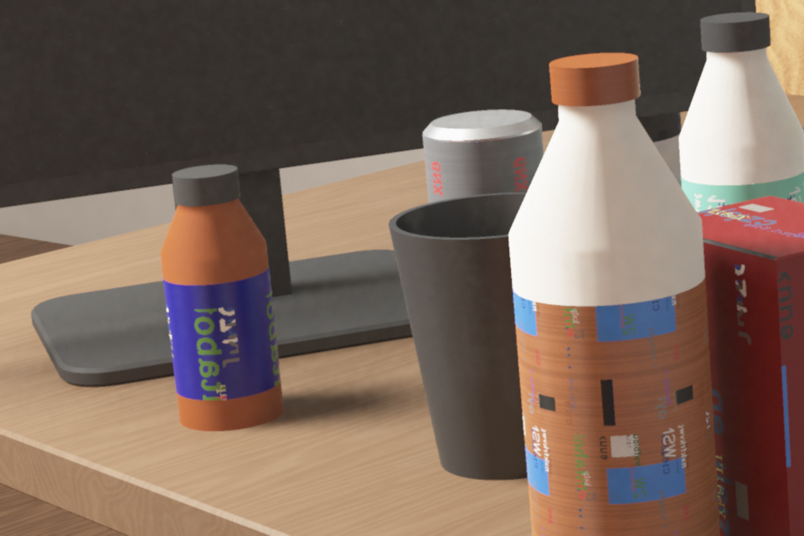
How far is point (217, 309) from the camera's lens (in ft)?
3.328

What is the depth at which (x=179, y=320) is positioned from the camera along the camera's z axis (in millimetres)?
1023

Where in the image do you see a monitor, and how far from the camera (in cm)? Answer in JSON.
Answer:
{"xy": [275, 110], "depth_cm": 119.3}

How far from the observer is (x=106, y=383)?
3.659ft

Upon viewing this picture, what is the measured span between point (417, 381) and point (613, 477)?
327 millimetres

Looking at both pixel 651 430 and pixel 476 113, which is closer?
pixel 651 430

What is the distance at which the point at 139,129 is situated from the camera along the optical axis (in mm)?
1174

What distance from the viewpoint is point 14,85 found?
3.779ft

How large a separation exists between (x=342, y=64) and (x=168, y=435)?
0.858 ft

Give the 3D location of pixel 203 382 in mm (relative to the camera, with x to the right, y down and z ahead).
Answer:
(-91, 52, 1024)

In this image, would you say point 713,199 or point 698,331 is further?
point 713,199

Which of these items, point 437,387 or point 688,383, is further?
point 437,387

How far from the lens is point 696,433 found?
0.766 metres

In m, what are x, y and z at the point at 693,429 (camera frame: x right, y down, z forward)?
(0.100, 0.055, 0.764)

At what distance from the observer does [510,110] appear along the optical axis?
3.315 feet

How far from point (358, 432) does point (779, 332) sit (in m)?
0.290

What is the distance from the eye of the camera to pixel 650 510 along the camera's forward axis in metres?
0.762

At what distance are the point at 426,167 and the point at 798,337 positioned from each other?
0.268 m
